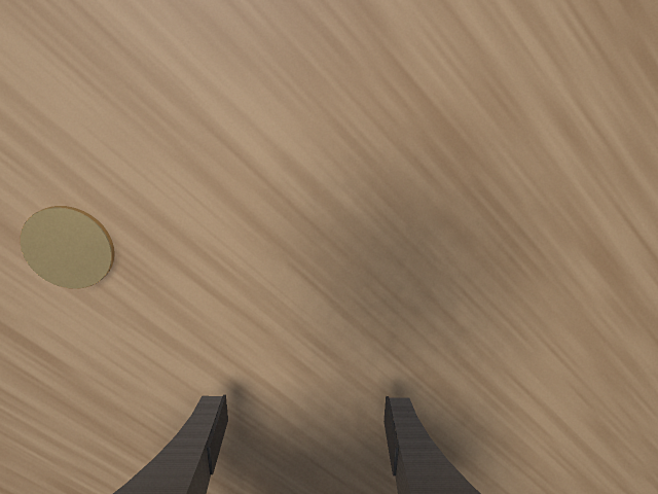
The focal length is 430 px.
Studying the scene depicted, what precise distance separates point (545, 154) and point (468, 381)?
0.250 ft

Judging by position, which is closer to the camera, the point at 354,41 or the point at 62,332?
the point at 354,41

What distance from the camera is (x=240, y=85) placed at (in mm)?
106

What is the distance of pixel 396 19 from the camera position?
0.102 meters

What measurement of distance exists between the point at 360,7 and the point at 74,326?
0.120m

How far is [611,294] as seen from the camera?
134 millimetres

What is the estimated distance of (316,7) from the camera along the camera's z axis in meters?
0.100

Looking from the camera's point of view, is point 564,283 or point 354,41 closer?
point 354,41

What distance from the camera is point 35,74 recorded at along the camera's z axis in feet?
0.337

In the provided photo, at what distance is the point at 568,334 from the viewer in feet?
0.454

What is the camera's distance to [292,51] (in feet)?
0.340

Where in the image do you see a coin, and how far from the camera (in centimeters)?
(67,247), 11.7 centimeters

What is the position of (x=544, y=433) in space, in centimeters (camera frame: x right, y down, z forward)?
(7.8, 6.7, 15.4)

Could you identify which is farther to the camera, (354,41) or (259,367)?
(259,367)

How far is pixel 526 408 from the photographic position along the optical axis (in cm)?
14.9

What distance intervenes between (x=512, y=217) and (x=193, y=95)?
0.304ft

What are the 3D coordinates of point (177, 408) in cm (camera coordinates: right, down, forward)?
(-5.0, 5.3, 14.2)

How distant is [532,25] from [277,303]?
3.92 inches
